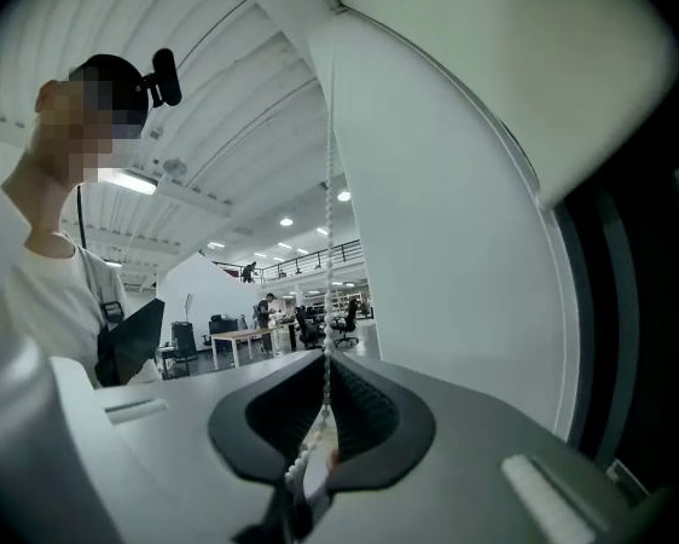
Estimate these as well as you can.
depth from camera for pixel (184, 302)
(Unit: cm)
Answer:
The depth is 355.4 cm.
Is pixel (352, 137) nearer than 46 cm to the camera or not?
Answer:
Yes
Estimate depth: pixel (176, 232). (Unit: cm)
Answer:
Depth: 229.0 cm.
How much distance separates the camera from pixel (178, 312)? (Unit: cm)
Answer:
The camera is 340.6 cm from pixel (178, 312).
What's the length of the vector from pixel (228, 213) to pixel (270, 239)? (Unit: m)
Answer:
Looks like 2.379 m.
